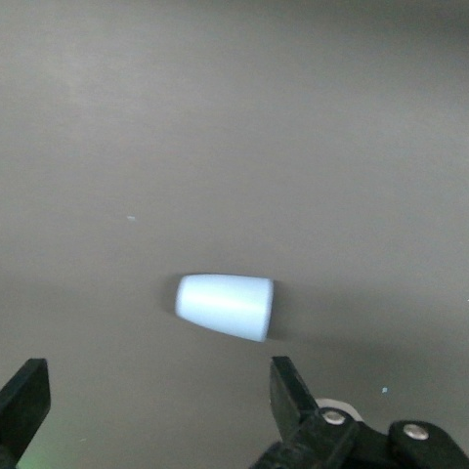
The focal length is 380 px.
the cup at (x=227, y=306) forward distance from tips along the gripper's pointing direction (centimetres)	27.6
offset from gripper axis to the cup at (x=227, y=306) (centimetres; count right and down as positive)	[5.9, 4.1]
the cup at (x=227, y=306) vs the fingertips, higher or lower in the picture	higher
